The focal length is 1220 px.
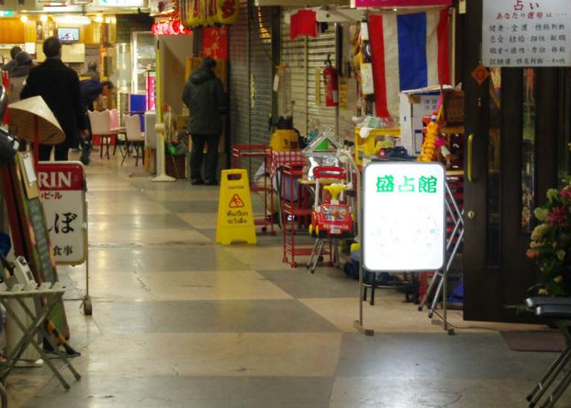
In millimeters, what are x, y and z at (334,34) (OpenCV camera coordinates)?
(569, -1980, 14249)

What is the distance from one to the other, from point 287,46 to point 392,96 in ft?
18.1

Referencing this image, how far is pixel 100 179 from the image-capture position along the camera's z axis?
20987 mm

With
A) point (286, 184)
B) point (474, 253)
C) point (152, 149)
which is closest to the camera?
point (474, 253)

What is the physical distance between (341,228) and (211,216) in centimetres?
500

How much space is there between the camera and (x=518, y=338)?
27.9ft

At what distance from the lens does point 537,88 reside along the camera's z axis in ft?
28.3

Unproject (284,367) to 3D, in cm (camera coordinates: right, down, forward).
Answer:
(-1, 104, 772)

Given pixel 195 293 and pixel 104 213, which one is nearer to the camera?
pixel 195 293

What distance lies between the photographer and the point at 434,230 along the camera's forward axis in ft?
28.6

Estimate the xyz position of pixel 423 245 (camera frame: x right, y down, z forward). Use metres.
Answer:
(0.98, 0.30, 8.71)

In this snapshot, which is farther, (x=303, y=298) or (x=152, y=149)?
(x=152, y=149)

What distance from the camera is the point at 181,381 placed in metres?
7.38

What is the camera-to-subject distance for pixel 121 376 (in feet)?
24.6

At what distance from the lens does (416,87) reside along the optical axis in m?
11.3

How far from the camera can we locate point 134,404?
6.87m

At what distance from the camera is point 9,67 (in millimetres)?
17010

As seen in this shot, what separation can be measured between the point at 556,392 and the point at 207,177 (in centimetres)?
1337

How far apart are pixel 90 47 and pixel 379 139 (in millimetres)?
26466

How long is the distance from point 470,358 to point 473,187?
4.54 feet

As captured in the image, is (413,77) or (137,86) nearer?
(413,77)

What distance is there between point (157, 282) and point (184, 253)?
172 cm

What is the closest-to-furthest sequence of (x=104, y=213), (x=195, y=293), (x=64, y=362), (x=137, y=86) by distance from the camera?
1. (x=64, y=362)
2. (x=195, y=293)
3. (x=104, y=213)
4. (x=137, y=86)
